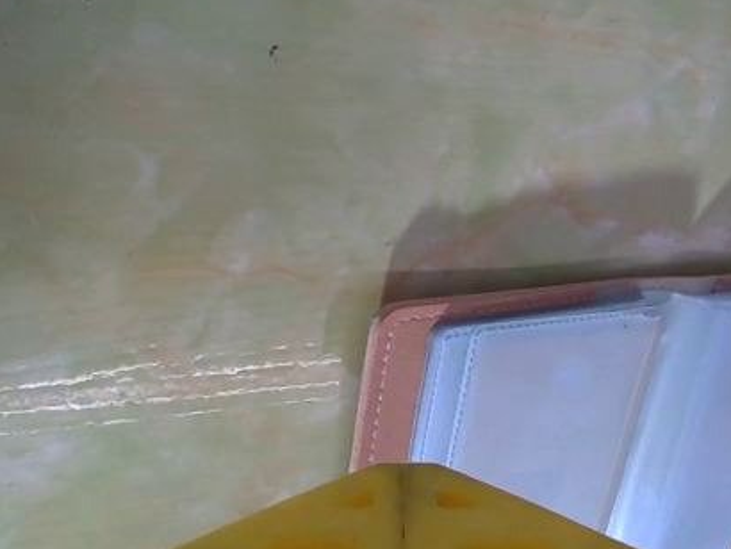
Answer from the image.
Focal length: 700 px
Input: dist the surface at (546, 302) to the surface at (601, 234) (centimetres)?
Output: approx 2.3 centimetres
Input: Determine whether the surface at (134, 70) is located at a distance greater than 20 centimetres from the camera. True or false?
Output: False.
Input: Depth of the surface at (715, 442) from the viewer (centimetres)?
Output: 19.6 centimetres.
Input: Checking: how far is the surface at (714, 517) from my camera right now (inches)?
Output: Close to 8.3 inches.
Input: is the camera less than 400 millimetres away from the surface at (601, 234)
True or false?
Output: True.
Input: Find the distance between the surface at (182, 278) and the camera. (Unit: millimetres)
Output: The camera is 122 millimetres from the surface at (182, 278).
